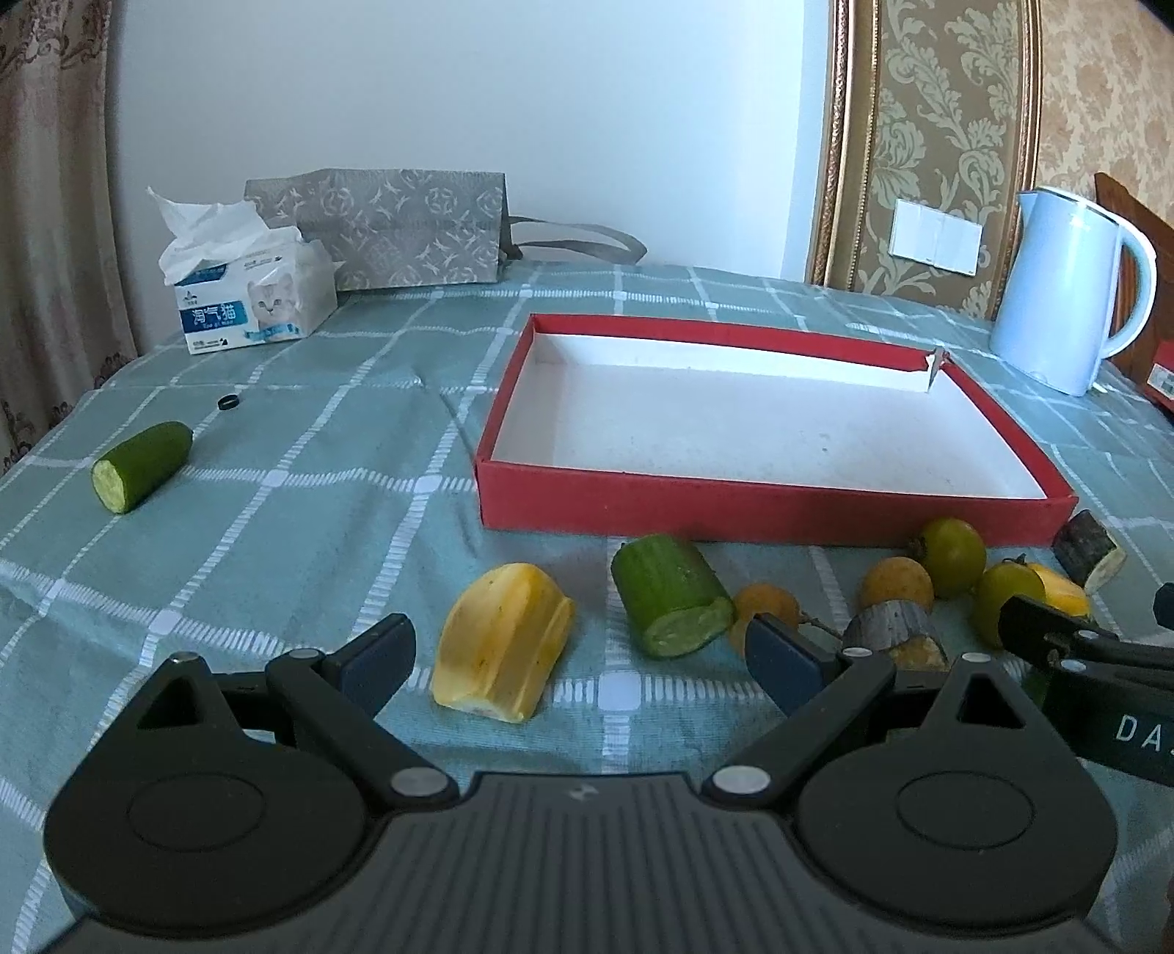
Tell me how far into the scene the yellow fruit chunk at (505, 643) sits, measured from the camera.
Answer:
15 centimetres
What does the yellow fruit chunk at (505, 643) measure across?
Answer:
4 centimetres
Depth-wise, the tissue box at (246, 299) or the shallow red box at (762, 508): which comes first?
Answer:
The shallow red box
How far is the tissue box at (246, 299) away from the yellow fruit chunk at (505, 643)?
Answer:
40 centimetres
